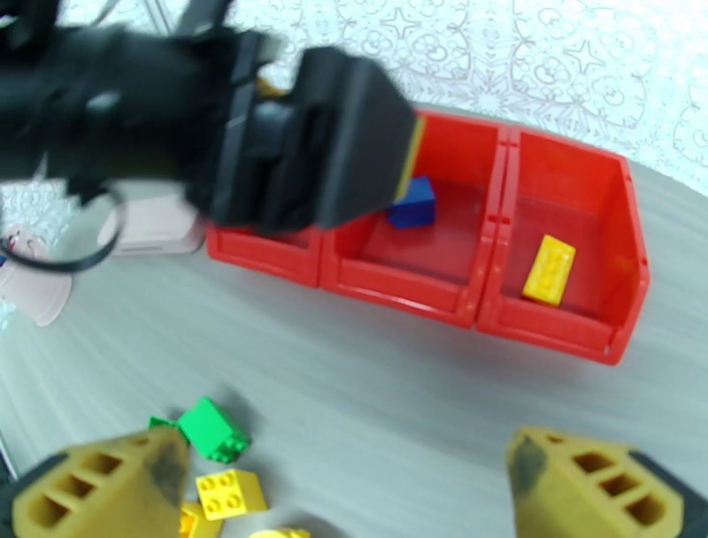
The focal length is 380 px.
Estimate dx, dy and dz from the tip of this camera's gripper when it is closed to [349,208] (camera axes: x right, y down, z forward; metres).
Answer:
(-0.003, -0.070, 0.031)

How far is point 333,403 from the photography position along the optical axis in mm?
263

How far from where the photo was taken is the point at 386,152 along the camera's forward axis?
124 mm

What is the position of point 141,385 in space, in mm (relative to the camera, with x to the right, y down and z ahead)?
(-198, 108, 295)

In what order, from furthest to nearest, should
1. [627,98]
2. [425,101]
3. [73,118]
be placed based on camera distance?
[425,101] > [627,98] > [73,118]

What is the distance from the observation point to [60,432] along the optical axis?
10.71 inches

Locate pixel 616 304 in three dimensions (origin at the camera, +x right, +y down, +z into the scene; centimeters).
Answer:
(20.0, 2.5, 22.2)

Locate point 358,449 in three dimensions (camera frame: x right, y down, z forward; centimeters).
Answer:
(0.6, 12.6, 24.0)

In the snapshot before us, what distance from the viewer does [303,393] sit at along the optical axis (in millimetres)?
271

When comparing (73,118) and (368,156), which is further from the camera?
(368,156)

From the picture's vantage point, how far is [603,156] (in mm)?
256

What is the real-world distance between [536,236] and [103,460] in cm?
34.7

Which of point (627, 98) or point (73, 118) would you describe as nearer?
point (73, 118)

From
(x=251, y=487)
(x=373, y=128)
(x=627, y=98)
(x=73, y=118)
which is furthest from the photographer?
(x=627, y=98)

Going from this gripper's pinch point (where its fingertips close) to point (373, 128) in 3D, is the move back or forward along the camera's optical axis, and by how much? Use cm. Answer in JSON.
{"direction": "forward", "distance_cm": 2.4}

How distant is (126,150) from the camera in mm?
93

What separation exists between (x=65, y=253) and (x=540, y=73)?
711 millimetres

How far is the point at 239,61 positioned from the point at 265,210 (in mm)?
46

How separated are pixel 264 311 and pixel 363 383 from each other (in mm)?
110

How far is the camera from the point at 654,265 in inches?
10.55

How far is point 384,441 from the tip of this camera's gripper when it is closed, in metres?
0.167

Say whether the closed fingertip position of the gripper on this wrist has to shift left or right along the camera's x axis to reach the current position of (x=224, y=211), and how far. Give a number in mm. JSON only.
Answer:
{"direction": "left", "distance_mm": 37}

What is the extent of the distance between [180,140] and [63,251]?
1.705 ft

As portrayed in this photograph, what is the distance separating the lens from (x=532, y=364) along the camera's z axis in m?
0.250

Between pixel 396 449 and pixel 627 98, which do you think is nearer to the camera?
pixel 396 449

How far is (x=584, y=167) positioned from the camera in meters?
0.276

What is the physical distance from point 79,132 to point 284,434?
24.1cm
